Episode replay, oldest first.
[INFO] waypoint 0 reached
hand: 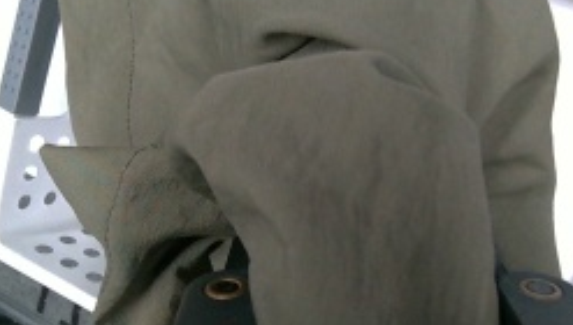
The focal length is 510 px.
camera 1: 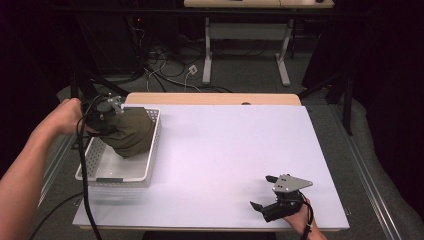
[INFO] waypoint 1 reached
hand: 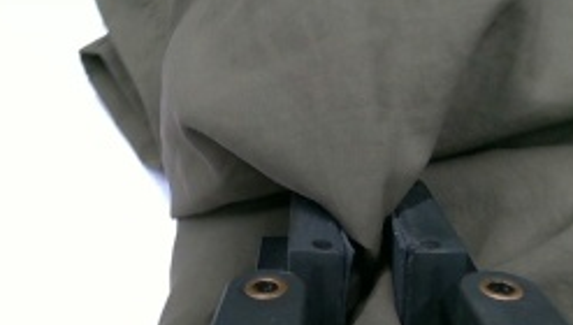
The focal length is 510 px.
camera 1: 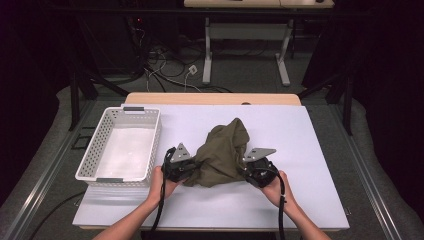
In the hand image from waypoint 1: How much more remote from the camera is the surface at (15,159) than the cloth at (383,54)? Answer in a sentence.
Along the optical axis, the surface at (15,159) is offset behind the cloth at (383,54) by 11.7 cm.
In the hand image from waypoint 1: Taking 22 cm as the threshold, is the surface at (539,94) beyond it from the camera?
Nope
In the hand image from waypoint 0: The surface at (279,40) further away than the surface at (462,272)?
Yep
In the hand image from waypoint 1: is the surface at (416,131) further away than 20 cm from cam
Nope
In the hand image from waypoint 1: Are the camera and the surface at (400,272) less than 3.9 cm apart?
Nope
